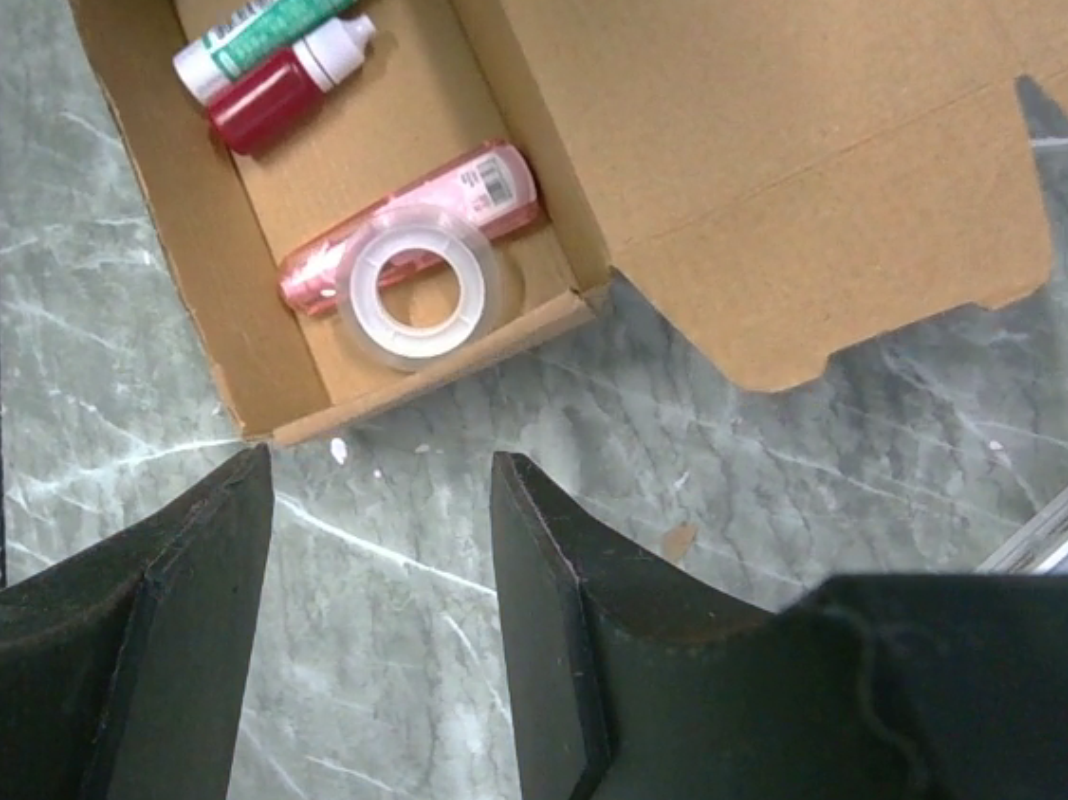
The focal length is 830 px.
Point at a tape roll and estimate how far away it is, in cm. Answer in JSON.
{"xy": [406, 232], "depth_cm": 24.4}
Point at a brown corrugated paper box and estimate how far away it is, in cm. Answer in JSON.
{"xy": [742, 74], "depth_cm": 18.1}
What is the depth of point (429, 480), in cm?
26.9
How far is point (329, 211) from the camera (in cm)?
27.2
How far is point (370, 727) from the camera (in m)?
0.28
